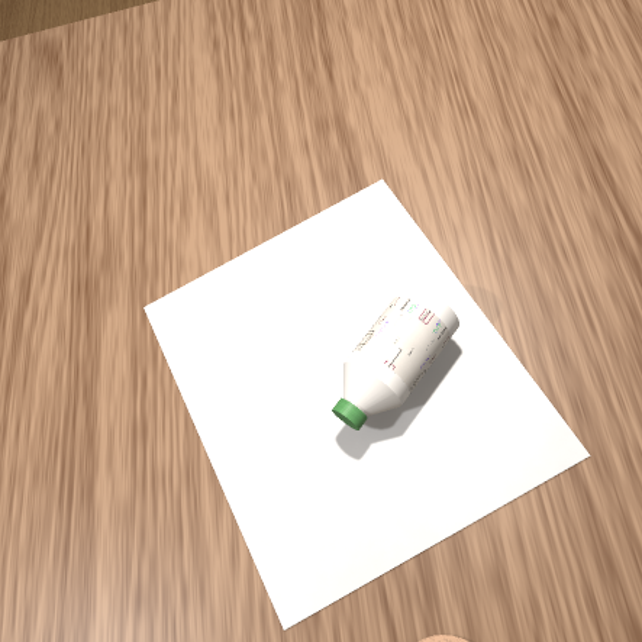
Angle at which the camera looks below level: 61°
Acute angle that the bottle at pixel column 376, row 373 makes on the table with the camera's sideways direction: 52°
